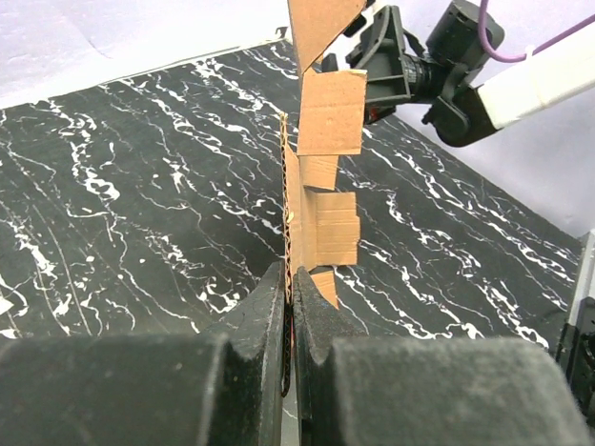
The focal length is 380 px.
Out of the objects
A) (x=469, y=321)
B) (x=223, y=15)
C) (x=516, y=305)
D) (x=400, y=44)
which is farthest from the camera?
(x=223, y=15)

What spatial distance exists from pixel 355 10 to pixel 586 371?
497 mm

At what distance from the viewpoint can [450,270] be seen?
50.3 cm

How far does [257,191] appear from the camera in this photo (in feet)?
1.625

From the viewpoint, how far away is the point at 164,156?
1.594 ft

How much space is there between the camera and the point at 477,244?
1.821 ft

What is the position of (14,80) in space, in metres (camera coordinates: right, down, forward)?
(-0.361, -0.182, 0.470)

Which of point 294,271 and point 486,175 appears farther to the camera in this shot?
point 486,175

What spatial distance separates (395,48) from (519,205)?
1.391 feet

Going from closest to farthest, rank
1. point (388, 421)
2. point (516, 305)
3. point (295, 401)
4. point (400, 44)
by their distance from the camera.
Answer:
point (388, 421) < point (295, 401) < point (400, 44) < point (516, 305)

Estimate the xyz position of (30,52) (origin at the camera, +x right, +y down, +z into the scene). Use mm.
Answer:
(-342, -218, 472)

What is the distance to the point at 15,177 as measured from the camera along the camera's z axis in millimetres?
401

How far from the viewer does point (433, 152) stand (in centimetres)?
69.1

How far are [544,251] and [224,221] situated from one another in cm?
50.7

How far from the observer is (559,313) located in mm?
513

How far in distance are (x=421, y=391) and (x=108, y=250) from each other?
0.403 metres

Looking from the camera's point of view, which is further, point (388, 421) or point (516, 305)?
point (516, 305)

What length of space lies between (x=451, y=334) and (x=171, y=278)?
1.059 ft

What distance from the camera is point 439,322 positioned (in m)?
0.442

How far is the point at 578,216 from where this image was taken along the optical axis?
0.671 m

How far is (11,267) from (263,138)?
0.357m

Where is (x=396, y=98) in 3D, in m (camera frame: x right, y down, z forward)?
(0.103, -0.129, 0.390)

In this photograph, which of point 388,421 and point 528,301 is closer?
point 388,421
